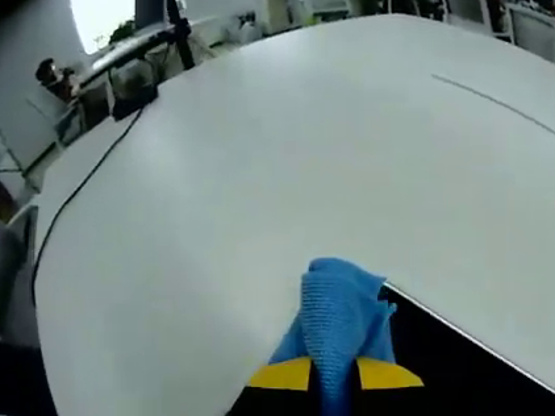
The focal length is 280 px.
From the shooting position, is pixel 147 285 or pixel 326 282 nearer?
pixel 326 282

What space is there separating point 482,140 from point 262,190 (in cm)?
21.5

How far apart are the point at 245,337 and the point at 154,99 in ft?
1.521

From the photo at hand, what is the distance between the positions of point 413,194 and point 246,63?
42.2 cm

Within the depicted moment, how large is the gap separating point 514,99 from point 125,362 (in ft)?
1.709

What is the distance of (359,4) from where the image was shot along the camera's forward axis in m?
2.727

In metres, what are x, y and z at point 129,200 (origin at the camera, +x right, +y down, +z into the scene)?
(-0.148, -0.010, 0.249)

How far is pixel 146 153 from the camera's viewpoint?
0.306 m

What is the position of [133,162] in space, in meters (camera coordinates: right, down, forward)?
(-0.175, -0.058, 0.301)

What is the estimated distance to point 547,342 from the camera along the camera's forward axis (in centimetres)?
8.6

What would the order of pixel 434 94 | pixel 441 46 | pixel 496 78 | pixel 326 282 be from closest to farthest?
pixel 326 282 < pixel 434 94 < pixel 496 78 < pixel 441 46

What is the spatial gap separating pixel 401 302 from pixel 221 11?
4.975 meters

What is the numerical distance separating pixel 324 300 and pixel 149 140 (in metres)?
0.320

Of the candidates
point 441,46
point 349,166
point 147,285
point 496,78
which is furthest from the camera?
point 441,46

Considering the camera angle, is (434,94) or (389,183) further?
(434,94)

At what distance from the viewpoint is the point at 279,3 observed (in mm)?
3471

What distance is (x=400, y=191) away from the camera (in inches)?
7.30

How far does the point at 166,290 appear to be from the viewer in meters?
0.170

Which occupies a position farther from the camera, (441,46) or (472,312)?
(441,46)

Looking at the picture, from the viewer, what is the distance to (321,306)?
104 millimetres

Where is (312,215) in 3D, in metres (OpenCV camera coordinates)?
(0.024, 0.005, 0.187)

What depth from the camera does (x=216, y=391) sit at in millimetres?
120

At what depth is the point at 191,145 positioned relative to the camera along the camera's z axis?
28.9 cm
